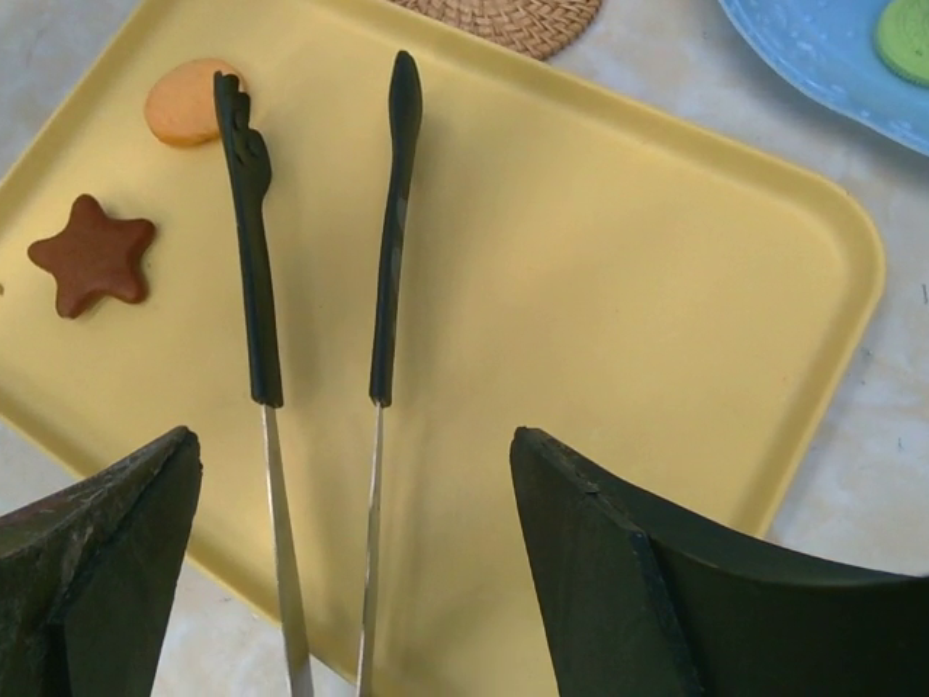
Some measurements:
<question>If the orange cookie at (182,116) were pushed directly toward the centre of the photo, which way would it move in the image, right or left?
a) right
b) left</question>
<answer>a)</answer>
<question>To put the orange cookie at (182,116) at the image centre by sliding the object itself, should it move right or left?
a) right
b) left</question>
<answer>a)</answer>
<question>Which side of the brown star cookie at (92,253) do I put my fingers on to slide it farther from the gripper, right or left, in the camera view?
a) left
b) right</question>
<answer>b)</answer>
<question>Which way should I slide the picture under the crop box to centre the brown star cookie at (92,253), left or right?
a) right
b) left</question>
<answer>a)</answer>
